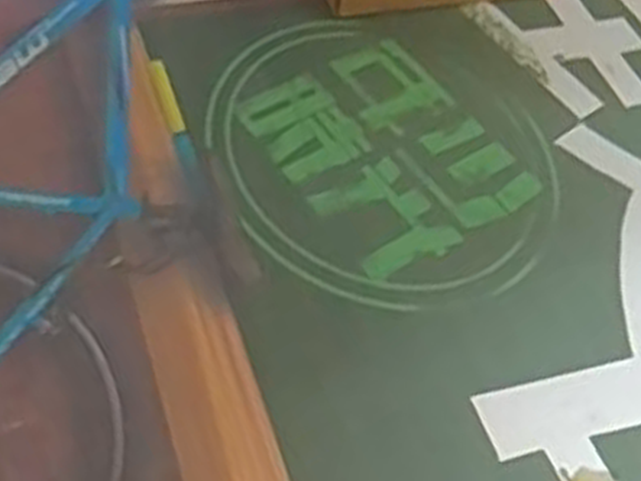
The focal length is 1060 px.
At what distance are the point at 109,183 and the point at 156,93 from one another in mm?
67

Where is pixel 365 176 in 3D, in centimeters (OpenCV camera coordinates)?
(2.1, -3.0, 48.8)

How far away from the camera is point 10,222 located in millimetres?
453

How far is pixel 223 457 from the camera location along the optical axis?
379 mm

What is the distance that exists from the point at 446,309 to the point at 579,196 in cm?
9.7

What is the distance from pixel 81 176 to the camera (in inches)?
18.54

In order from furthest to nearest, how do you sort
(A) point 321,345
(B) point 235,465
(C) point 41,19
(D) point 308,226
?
1. (C) point 41,19
2. (D) point 308,226
3. (A) point 321,345
4. (B) point 235,465

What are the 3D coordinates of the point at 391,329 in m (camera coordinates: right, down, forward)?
(0.029, 0.036, 0.427)

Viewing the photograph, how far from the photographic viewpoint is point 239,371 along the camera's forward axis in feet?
1.335

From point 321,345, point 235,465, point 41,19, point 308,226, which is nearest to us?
point 235,465

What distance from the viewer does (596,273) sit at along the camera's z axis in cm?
45.2

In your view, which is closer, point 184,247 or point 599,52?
point 184,247

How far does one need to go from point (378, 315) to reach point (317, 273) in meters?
0.032

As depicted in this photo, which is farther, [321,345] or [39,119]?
[39,119]

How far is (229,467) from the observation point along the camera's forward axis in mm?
376

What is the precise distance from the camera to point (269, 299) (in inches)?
17.00

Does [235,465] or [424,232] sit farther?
[424,232]

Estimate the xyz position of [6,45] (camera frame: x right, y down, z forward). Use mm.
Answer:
(-158, -98, 537)

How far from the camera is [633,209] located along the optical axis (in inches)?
19.01

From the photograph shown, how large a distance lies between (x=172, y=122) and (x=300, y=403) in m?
0.168

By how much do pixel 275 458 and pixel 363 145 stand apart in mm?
174

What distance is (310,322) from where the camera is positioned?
0.423m
